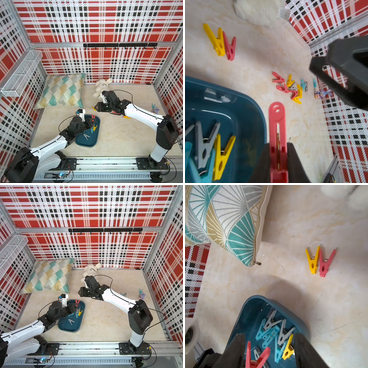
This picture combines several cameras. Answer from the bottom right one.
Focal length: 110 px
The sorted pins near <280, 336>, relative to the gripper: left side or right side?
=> Right.
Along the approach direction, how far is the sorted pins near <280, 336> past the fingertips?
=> 112 mm.
